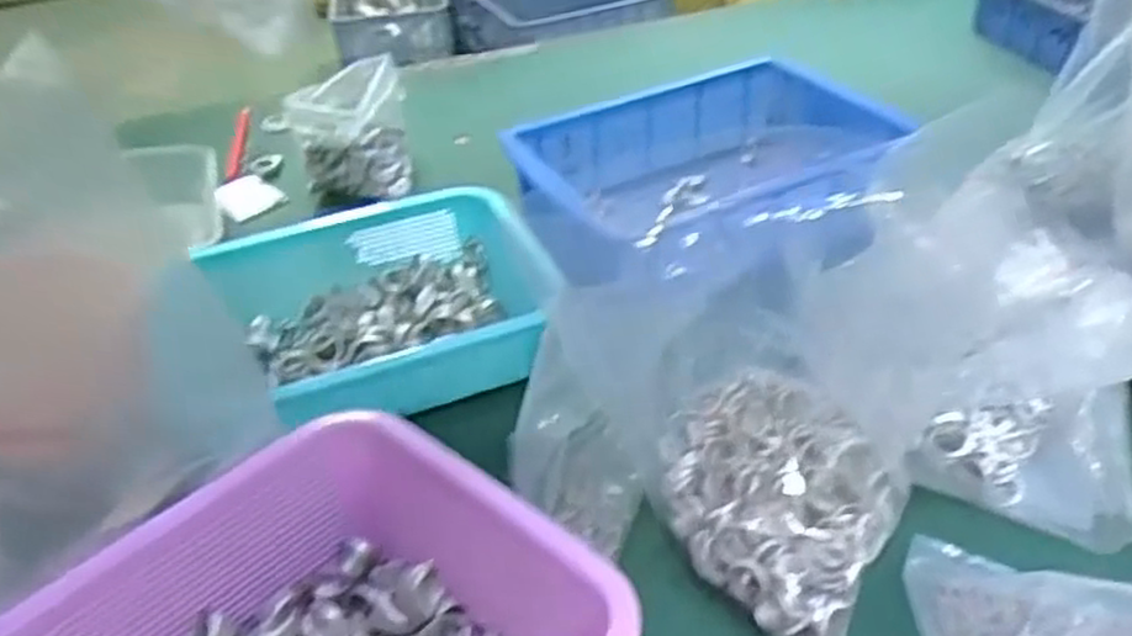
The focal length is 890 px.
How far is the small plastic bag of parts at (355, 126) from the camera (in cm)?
80.0
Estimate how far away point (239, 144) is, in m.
0.869
